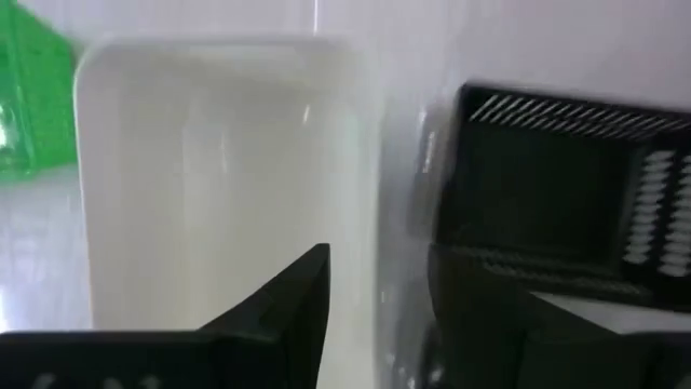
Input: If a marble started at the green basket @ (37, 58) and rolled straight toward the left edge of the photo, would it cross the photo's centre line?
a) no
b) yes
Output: a
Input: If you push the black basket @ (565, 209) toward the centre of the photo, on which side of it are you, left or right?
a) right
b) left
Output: a
